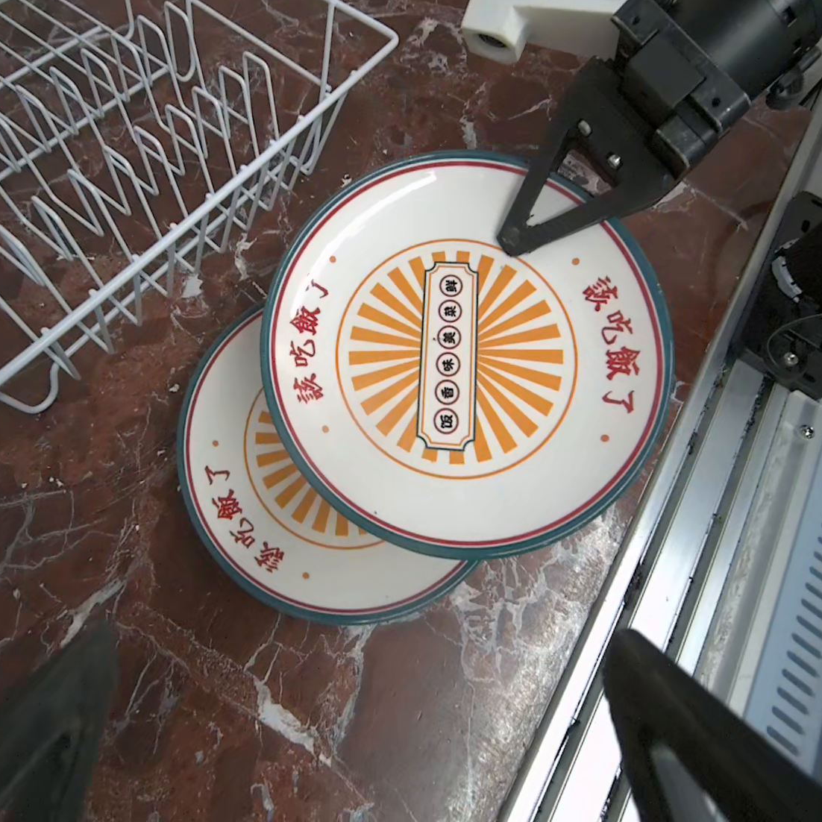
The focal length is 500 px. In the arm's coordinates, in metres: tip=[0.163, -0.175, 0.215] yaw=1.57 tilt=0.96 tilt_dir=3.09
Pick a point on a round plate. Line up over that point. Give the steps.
Round plate: pixel (468, 376)
Spot straight below the gripper: (326, 664)
Offset right in the image ≈ 0.069 m
Offset up in the image ≈ 0.123 m
Image right, in the arm's axes = (cos(yaw), sin(yaw)) = (cos(1.57), sin(1.57)) = (0.001, 1.000)
Image up, in the arm's axes = (-sin(yaw), cos(yaw)) = (-1.000, 0.001)
Move = offset right × image right + offset up × image up = 0.069 × (0.001, 1.000) + 0.123 × (-1.000, 0.001) = (-0.123, 0.069) m
Goal = tip + move = (0.163, -0.175) + (-0.123, 0.069) = (0.040, -0.106) m
Distance to move = √((-0.123)² + 0.069²) = 0.141 m
Lined up before moving (within 0.02 m)? 0.141 ≥ 0.02, so no
